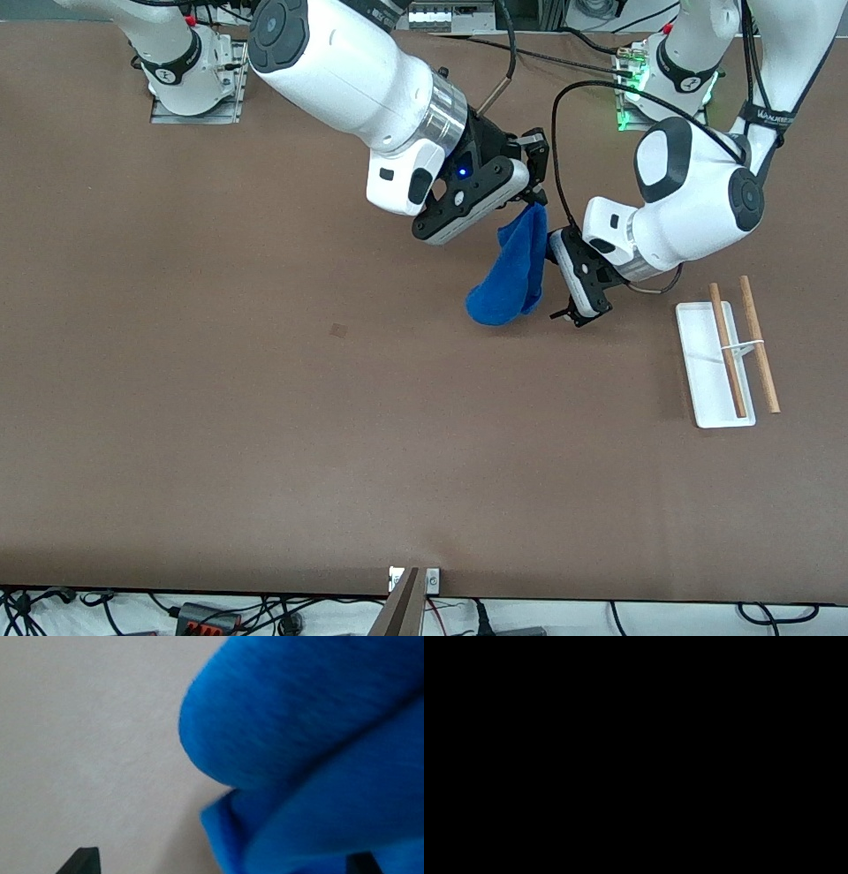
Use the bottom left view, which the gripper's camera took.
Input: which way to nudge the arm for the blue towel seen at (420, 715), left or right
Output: Right
